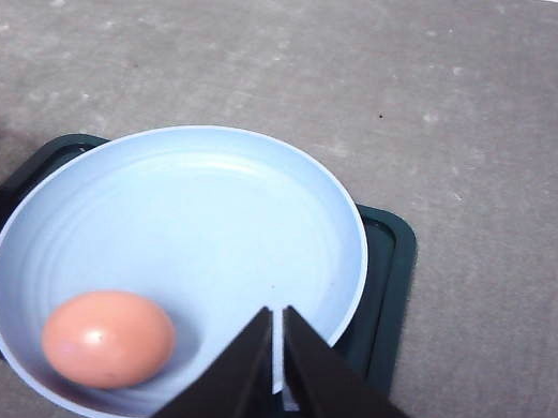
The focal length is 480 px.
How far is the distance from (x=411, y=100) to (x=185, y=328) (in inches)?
10.87

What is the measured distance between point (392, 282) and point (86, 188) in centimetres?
19.4

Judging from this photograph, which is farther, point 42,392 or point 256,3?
point 256,3

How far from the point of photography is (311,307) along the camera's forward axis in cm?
26.0

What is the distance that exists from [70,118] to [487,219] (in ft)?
1.05

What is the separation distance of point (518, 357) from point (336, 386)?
21.4 cm

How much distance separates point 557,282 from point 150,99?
1.066ft

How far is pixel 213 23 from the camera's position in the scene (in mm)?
496

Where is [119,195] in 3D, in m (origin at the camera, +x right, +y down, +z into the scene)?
(-0.102, -0.009, 0.308)

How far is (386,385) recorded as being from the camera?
0.24 meters

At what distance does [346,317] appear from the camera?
0.23 m

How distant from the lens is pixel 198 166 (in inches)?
12.86

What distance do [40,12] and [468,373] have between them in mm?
512

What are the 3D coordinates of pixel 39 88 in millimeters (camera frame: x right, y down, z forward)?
(-203, -102, 409)

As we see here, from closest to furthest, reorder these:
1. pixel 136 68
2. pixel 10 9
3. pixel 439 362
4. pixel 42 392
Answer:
1. pixel 42 392
2. pixel 439 362
3. pixel 136 68
4. pixel 10 9

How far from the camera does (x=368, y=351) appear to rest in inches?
9.92

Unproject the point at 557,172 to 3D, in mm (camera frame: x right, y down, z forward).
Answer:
(203, -27, 356)

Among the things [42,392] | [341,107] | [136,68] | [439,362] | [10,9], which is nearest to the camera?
[42,392]

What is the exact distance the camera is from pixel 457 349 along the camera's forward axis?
0.26 m

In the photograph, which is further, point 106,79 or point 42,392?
point 106,79

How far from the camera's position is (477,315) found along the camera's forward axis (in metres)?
0.27

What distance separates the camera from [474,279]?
290mm

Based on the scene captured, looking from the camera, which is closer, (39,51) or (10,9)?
(39,51)
